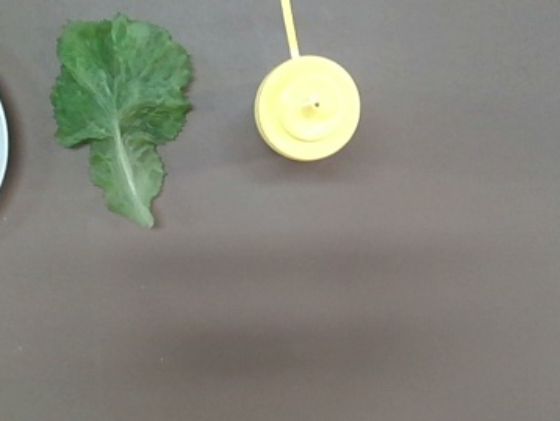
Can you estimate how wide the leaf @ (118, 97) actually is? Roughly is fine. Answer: About 110 millimeters
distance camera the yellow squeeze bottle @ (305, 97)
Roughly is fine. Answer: About 349 millimeters
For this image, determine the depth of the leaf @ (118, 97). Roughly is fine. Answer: About 501 millimeters
